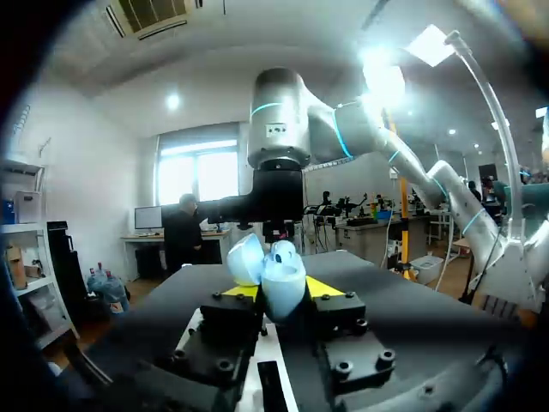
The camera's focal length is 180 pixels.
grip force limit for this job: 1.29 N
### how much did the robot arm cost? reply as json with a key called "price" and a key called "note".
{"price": null, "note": "can't tell the price from a photo"}

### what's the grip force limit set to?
the grip force limit is 1.29 N.

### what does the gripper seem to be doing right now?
handling pale blue rounded objects

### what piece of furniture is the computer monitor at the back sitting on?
a desk

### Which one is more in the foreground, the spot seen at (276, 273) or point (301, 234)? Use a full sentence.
Of point (301, 234) and the spot seen at (276, 273), the one nearer the lens is the spot seen at (276, 273).

